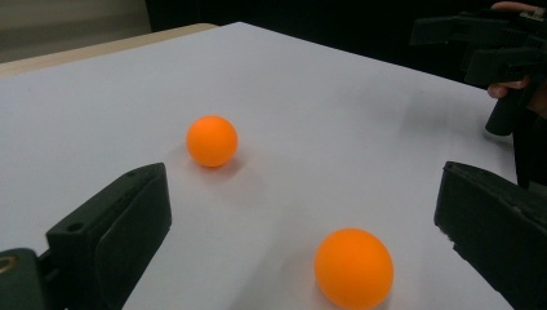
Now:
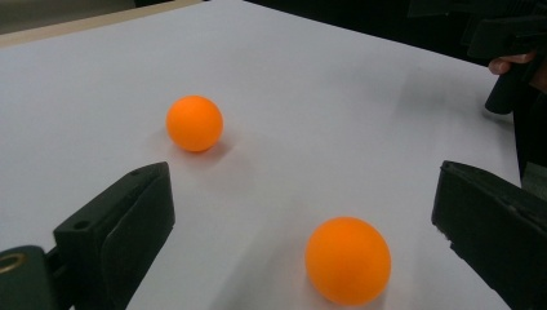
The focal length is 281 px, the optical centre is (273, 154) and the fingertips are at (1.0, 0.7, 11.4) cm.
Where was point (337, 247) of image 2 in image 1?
[344, 255]
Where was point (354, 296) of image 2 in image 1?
[359, 302]
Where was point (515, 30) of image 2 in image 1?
[507, 60]
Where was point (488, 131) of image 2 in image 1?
[489, 151]
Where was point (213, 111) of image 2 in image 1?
[229, 130]
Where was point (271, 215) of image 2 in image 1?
[281, 226]
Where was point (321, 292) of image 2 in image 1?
[329, 298]
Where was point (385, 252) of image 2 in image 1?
[388, 261]
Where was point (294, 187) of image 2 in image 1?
[302, 201]
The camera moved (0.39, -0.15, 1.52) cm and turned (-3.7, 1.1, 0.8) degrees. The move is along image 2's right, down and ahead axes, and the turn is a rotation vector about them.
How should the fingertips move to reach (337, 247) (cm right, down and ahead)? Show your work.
In image 1: (344, 255)
Lens distortion: small
With the camera's turn undone = (344, 255) rotated by (3.7, -1.1, -0.8) degrees = (338, 234)
Shift in y = 234 - 247 = -13 px
Pixels from centre = 234 - 154 = 80 px
Depth = (focal length * move down - pixels from centre * move ahead) / shift = (281 * (-0.15) - 80 * 1.52) / (-13) = (-42.15 - 121.6) / (-13) = -163.75 / (-13) = 12.6 cm
Right of the camera = (x - centre x) * depth / focal length = (337 - 273) * 12.6 / 281 = 2.9 cm
Down from the camera = (y - centre y) * depth / focal length = (247 - 154) * 12.6 / 281 = 4.2 cm
Offset = (right, down, depth) - fingertips = (2.9, 4.2, 12.6) - (1.0, 0.7, 11.4) = (1.9, 3.5, 1.2) cm
Between the fingers? no
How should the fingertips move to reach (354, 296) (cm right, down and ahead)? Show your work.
In image 1: (359, 302)
Lens distortion: small
With the camera's turn undone = (359, 302) rotated by (3.7, -1.1, -0.8) degrees = (352, 278)
Shift in y = 278 - 296 = -18 px
Pixels from centre = 278 - 154 = 124 px
Depth = (focal length * move down - pixels from centre * move ahead) / shift = (281 * (-0.15) - 124 * 1.52) / (-18) = (-42.15 - 188.48) / (-18) = -230.63 / (-18) = 12.8 cm
Right of the camera = (x - centre x) * depth / focal length = (354 - 273) * 12.8 / 281 = 3.7 cm
Down from the camera = (y - centre y) * depth / focal length = (296 - 154) * 12.8 / 281 = 6.5 cm
Offset = (right, down, depth) - fingertips = (3.7, 6.5, 12.8) - (1.0, 0.7, 11.4) = (2.7, 5.8, 1.4) cm
Between the fingers? no
